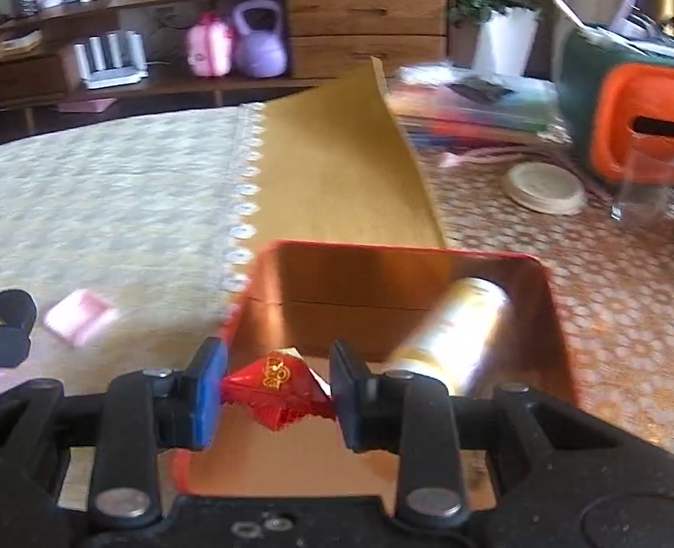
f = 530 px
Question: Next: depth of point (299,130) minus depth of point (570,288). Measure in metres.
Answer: 0.211 meters

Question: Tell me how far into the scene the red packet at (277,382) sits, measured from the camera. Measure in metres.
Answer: 0.133 meters

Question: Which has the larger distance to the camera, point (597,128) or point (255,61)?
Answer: point (255,61)

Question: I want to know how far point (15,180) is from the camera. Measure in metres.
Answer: 0.540 meters

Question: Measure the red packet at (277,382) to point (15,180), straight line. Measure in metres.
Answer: 0.564 meters

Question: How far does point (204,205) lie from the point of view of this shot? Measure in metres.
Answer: 0.483 meters

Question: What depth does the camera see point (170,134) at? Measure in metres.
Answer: 0.607 meters

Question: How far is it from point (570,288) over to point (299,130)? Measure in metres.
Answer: 0.357 meters

